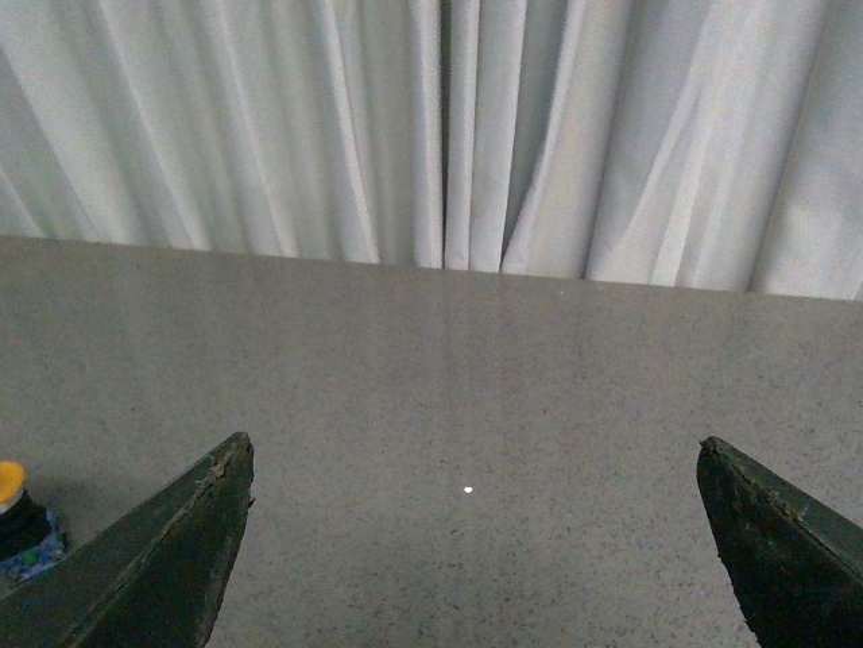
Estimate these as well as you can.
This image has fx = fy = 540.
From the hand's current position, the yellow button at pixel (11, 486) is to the left.
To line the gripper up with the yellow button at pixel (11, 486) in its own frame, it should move 26 cm left and 17 cm down.
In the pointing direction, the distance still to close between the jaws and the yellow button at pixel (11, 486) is 15 cm.
